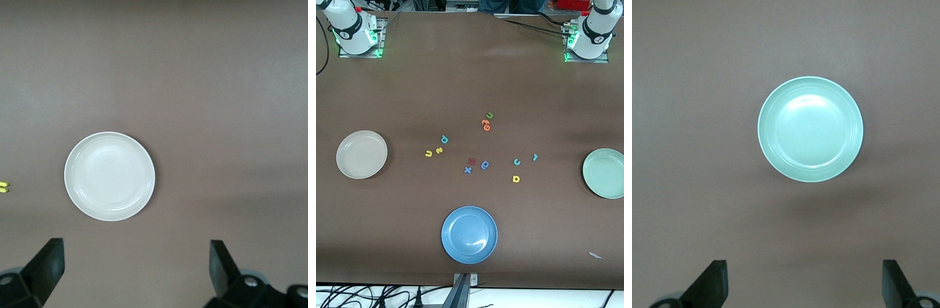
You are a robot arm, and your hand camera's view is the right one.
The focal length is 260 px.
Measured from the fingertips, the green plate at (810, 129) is 37 centimetres away.
